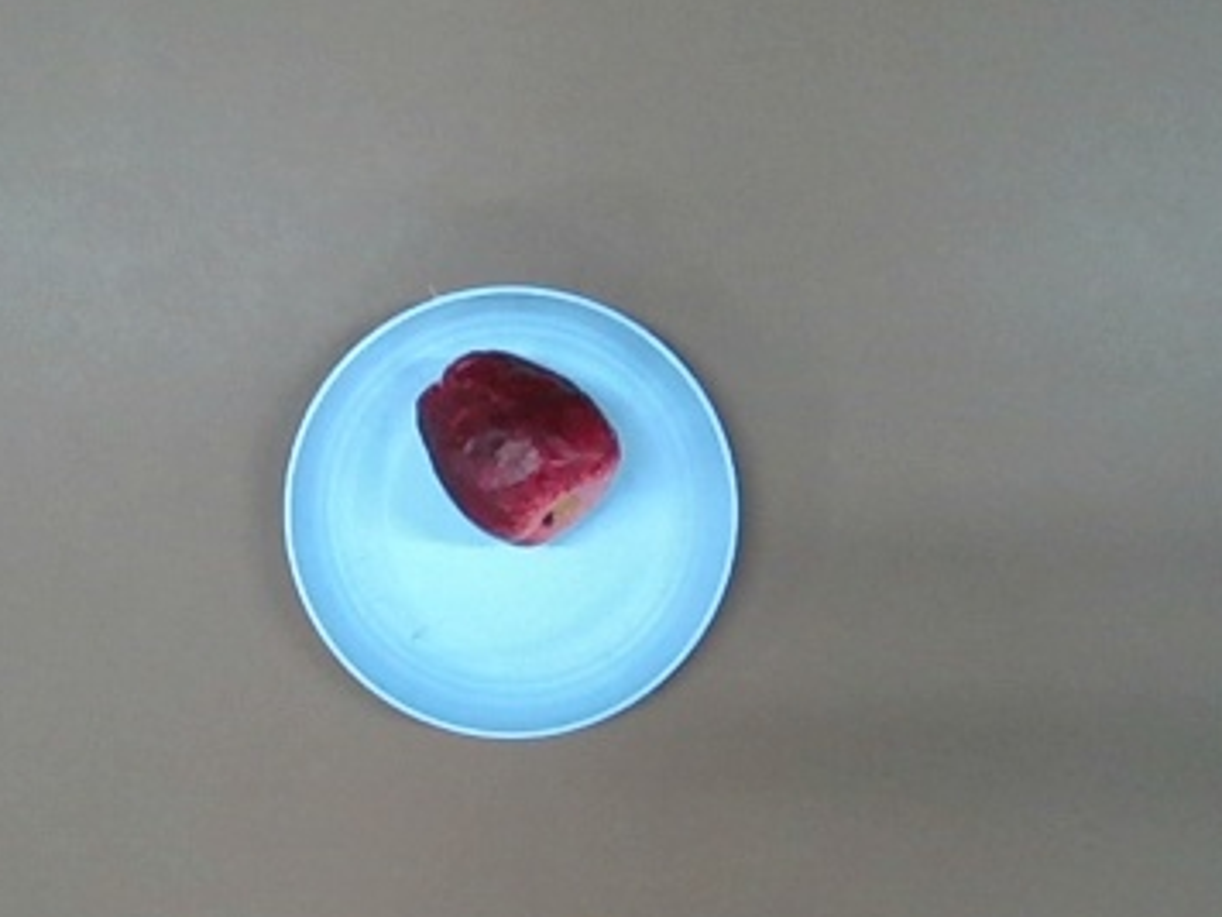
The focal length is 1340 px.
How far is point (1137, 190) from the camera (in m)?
0.57
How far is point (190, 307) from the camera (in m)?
0.60
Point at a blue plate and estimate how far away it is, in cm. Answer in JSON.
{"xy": [489, 637], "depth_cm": 61.3}
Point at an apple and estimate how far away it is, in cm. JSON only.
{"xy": [526, 455], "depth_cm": 53.4}
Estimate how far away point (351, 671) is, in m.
0.62
